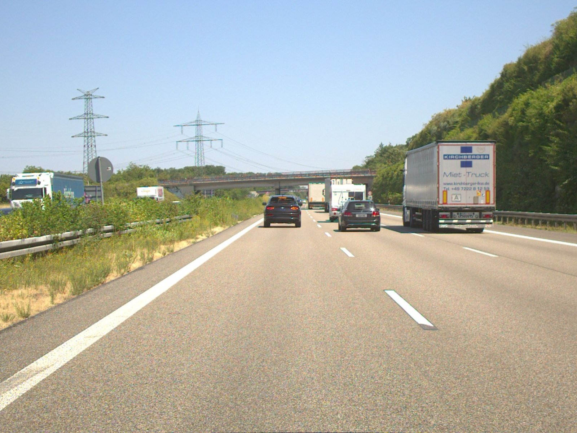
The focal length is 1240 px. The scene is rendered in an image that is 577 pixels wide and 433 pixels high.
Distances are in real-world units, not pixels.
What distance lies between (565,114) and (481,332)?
209 ft

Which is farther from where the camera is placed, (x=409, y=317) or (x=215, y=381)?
(x=409, y=317)

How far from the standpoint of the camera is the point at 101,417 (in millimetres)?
8637

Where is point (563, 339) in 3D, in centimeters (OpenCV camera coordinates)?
(300, 133, 1344)

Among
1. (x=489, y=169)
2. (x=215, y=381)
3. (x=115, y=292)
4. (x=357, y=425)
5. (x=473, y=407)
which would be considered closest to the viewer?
(x=357, y=425)

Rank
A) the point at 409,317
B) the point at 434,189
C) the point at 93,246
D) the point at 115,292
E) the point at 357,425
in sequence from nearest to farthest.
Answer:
the point at 357,425, the point at 409,317, the point at 115,292, the point at 93,246, the point at 434,189

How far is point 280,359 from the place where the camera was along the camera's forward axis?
11.8 m

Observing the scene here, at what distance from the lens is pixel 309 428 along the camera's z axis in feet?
27.4

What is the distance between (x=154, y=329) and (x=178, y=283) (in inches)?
295

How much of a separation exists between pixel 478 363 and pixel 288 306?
6.11 metres

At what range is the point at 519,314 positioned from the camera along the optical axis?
16.2m

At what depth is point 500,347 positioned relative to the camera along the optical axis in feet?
41.5

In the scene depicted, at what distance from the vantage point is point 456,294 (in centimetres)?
1936

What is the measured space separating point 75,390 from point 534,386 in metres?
3.70

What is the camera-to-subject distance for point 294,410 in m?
9.06

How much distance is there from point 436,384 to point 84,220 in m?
19.2

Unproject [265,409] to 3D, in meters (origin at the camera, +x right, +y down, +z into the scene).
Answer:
(-0.16, 1.38, 8.89)

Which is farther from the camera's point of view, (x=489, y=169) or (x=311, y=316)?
(x=489, y=169)

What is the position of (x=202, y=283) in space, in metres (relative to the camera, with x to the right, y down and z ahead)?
(-1.53, 1.19, 21.94)

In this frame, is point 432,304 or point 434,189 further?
point 434,189

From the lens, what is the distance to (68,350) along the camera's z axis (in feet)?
40.6

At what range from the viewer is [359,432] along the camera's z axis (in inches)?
319

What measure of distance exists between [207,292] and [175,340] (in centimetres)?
661
